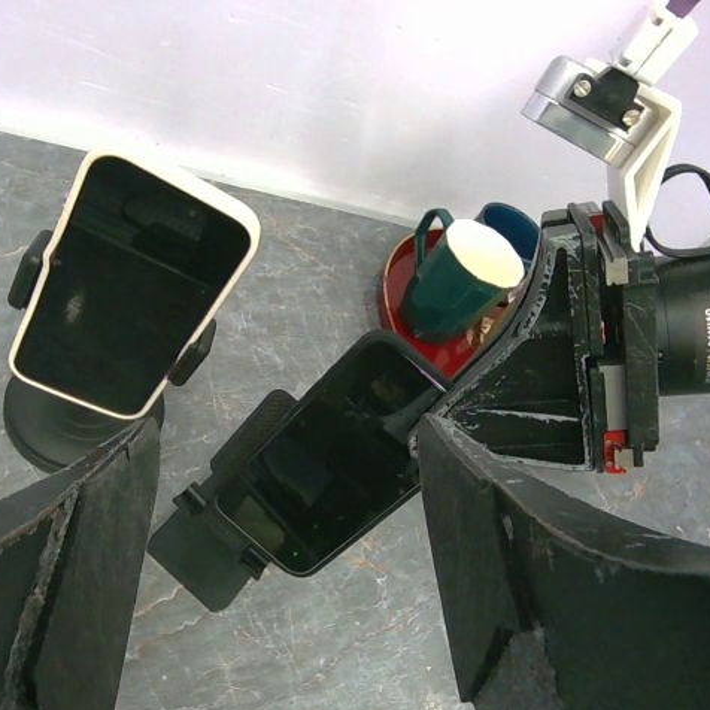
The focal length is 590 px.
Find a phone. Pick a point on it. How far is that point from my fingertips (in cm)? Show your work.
Where the fingertips would meet: pixel (290, 433), depth ~ 14.9 cm
Phone: pixel (149, 246), depth ~ 24.6 cm
Forward = object depth - fingertip depth = 24.6 - 14.9 = 9.7 cm
Right of the fingertips ~ -6.0 cm
Down from the fingertips ~ -6.6 cm
Total distance = sqrt(forward**2 + right**2 + down**2) = sqrt(9.7**2 + (-6.0)**2 + (-6.6)**2) = 13.2 cm
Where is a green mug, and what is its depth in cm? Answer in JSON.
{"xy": [472, 267], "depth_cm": 52.2}
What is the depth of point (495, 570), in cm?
9.1
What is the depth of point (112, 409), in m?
0.32
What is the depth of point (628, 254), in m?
0.20
